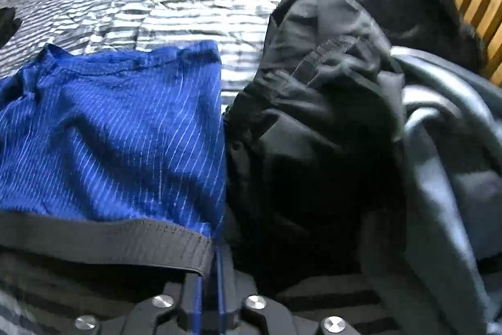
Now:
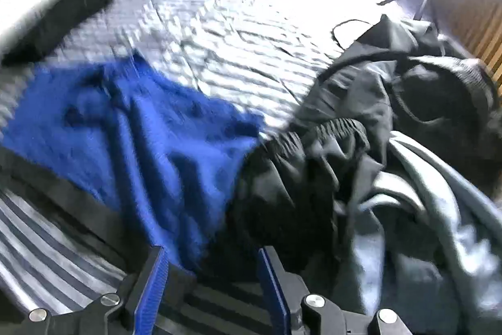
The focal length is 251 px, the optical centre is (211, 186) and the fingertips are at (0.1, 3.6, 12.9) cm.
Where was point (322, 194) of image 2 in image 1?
[366, 120]
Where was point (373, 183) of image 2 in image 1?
[401, 99]
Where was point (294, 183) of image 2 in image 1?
[321, 121]
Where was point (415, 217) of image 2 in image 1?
[449, 127]
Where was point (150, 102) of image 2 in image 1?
[83, 81]
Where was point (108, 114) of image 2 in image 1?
[37, 117]
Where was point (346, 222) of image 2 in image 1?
[405, 150]
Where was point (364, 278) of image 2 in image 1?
[446, 215]
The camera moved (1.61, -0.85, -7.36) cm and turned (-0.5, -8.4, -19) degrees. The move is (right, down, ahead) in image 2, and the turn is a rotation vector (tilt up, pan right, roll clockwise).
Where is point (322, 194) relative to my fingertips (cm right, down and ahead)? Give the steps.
Match in image 1: (366, 120)
Lens distortion: too large to triangulate
Depth ≈ 15.8 cm
Right of the camera ≈ 7.5 cm
Down from the camera ≈ 0.5 cm
Offset = (right, down, depth) − fingertips = (7.5, 0.5, 15.8) − (0.1, 3.6, 12.9) = (7.4, -3.1, 2.9) cm
Between the fingers? no
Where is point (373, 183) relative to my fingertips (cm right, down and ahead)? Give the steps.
Match in image 1: (401, 99)
Lens distortion: too large to triangulate
Depth ≈ 16.4 cm
Right of the camera ≈ 12.4 cm
Down from the camera ≈ -0.2 cm
Offset = (right, down, depth) − fingertips = (12.4, -0.2, 16.4) − (0.1, 3.6, 12.9) = (12.3, -3.8, 3.5) cm
Between the fingers? no
